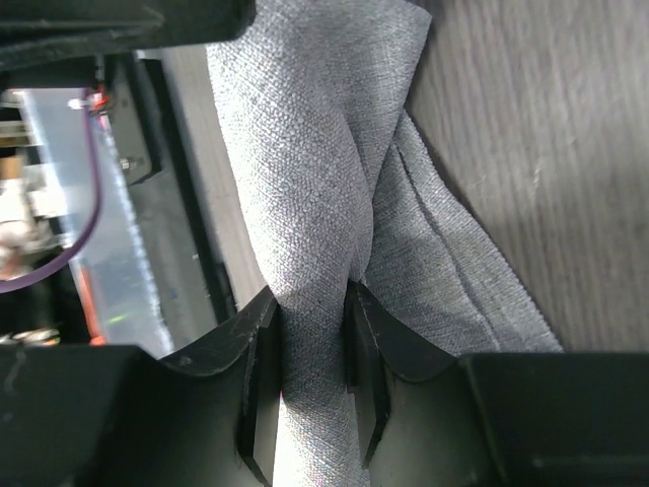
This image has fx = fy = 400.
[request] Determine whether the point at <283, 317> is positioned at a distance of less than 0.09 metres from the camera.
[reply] No
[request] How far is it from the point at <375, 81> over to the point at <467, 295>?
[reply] 6.6 centimetres
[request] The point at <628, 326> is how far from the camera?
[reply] 8.8 centimetres
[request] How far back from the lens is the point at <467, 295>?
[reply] 11.7 centimetres
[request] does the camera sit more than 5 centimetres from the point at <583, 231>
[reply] Yes
